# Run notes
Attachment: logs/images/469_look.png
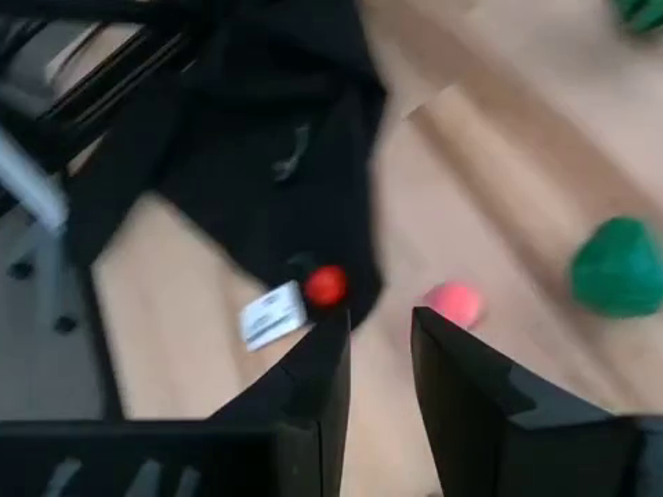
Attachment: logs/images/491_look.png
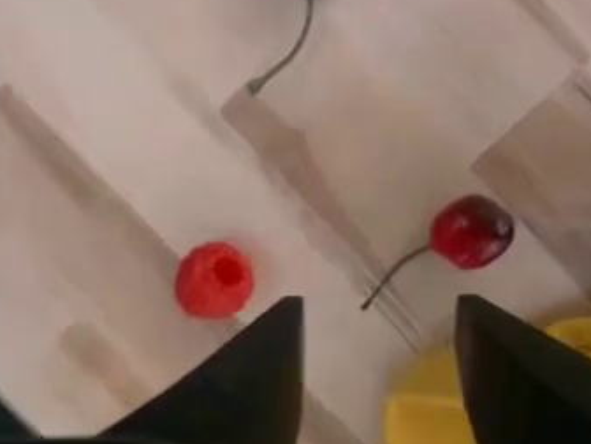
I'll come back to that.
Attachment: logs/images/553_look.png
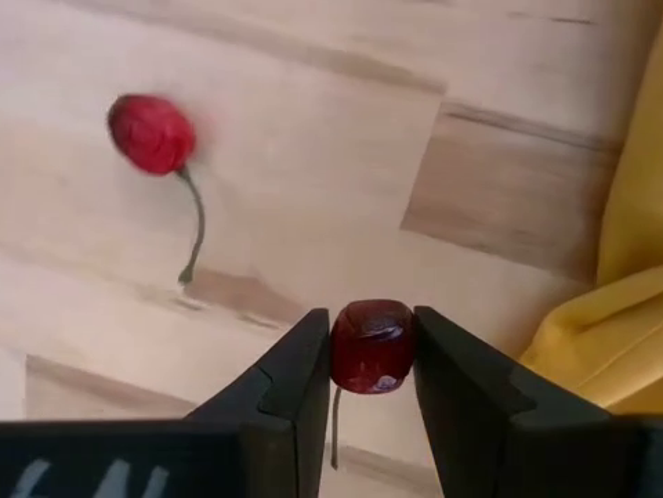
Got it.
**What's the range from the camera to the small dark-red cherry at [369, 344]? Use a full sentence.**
Looking through the camera, the small dark-red cherry at [369, 344] is about 9.5 centimeters away.

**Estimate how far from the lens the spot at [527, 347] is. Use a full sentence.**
Relative to the camera, the spot at [527, 347] sits at a depth of 14.9 centimeters.

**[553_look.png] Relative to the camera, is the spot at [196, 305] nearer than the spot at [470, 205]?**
No.

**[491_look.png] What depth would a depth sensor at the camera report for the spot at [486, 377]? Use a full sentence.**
The spot at [486, 377] has a depth from the camera of 8.7 centimeters.

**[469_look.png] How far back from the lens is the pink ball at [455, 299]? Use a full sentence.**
The z-distance from the camera to the pink ball at [455, 299] is 26.7 centimeters.

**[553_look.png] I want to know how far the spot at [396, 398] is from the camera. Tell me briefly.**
The spot at [396, 398] is at a depth of 16.1 centimeters.

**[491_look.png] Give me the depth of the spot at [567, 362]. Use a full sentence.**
From the lens, the spot at [567, 362] is about 7.4 centimeters away.

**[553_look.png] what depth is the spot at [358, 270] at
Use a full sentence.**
The spot at [358, 270] appears at a camera distance of 14.5 centimeters.

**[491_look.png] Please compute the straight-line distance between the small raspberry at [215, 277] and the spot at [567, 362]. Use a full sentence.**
The spot at [567, 362] lies at a distance from the small raspberry at [215, 277] of about 11.2 centimeters.

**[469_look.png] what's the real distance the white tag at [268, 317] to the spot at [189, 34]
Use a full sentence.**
The straight-line distance between the white tag at [268, 317] and the spot at [189, 34] is 28.3 centimeters.

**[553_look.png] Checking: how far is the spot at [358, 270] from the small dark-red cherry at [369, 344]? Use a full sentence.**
The small dark-red cherry at [369, 344] lies at a distance from the spot at [358, 270] of about 5.1 centimeters.

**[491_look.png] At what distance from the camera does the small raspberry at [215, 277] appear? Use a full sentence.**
From where the picture was taken, the small raspberry at [215, 277] is about 16.9 centimeters away.

